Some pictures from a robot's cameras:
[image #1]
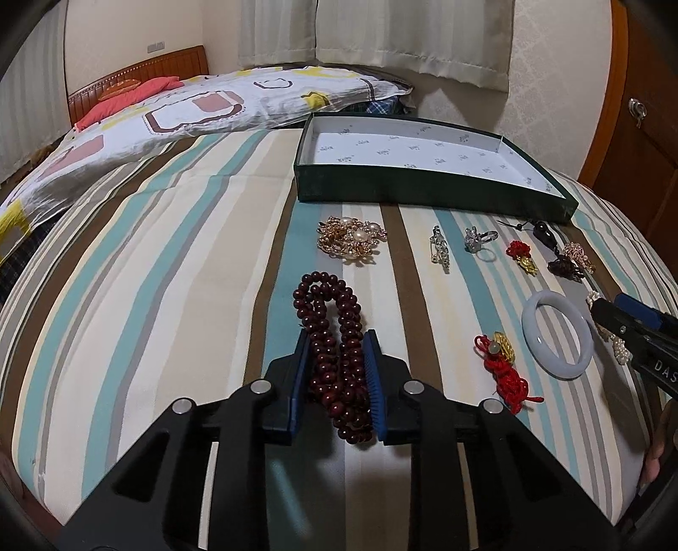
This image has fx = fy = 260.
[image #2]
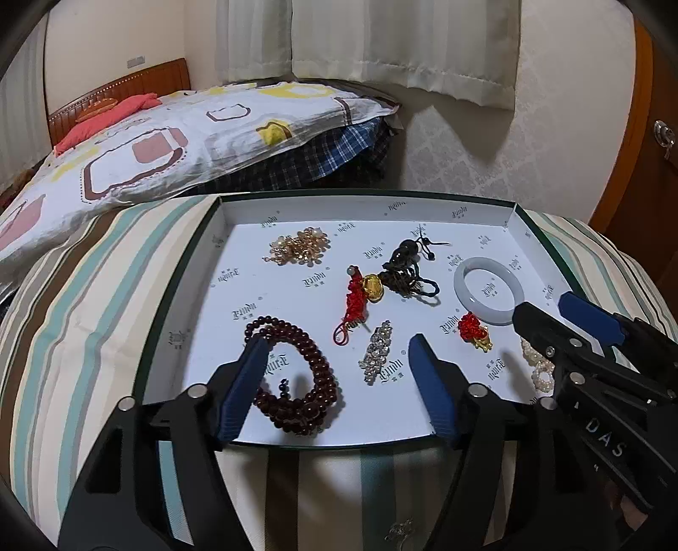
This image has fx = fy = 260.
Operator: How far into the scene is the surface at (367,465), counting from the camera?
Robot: 110 millimeters
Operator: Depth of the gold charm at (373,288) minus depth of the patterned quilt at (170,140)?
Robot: -249 millimeters
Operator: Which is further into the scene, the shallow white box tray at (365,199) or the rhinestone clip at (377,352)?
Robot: the shallow white box tray
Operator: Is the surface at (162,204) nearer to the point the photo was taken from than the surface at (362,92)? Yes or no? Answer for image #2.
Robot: yes
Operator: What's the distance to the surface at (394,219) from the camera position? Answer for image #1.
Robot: 202 millimeters
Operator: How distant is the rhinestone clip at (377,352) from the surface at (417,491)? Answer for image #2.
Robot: 91 millimeters
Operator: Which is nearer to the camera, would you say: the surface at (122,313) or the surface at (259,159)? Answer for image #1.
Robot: the surface at (122,313)
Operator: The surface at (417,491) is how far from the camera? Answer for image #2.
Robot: 98 millimeters
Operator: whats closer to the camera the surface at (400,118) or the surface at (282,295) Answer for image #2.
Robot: the surface at (282,295)
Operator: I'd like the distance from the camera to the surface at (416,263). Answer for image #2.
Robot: 211 millimeters
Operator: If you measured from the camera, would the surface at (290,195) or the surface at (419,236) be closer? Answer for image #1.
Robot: the surface at (419,236)
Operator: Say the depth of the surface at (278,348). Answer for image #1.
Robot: 124 millimeters
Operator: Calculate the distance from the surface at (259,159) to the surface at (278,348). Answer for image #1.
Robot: 241 millimeters
